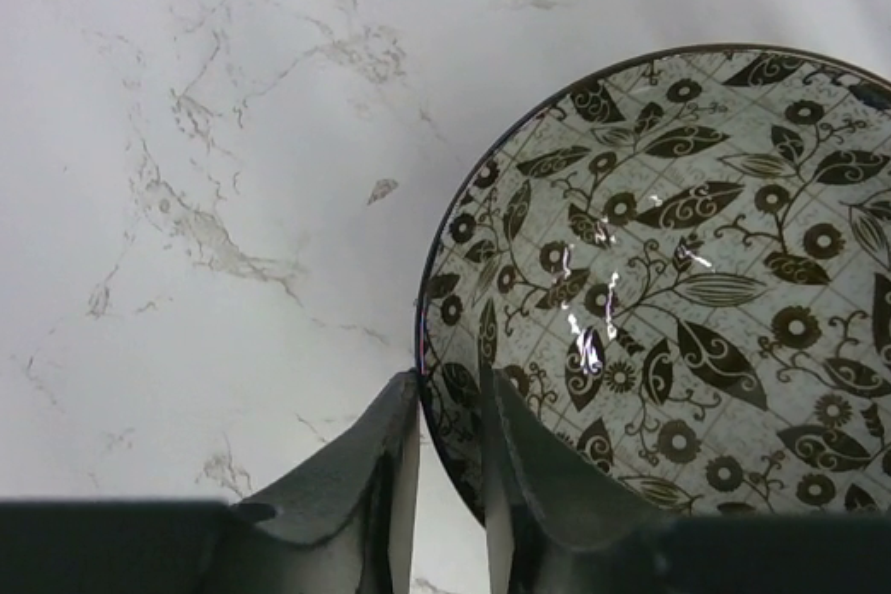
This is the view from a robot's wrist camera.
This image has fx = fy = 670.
- How far is the patterned bowl at <717, 256> in front of your fingers, counting only the gripper's forward direction, in centimetres?
- About 3.6 centimeters
- Which direction and how far sideways to align the fingertips with the patterned bowl at <717, 256>, in centimetres?
- Right 6.8 centimeters
